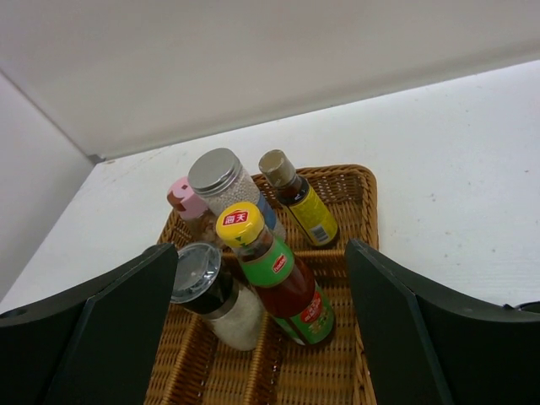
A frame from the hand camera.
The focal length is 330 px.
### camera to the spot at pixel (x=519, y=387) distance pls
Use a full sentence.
Looking through the camera, the spot at pixel (x=519, y=387) is about 4.9 cm away.

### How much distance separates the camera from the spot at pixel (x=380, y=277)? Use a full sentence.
The spot at pixel (x=380, y=277) has a depth from the camera of 10.0 cm.

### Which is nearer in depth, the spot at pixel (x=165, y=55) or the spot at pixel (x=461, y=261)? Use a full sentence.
Checking the spot at pixel (x=165, y=55) against the spot at pixel (x=461, y=261), the one with less depth is the spot at pixel (x=461, y=261).

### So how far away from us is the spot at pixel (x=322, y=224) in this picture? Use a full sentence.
The spot at pixel (x=322, y=224) has a depth from the camera of 37.3 cm.

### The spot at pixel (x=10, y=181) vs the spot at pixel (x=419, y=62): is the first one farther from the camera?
yes

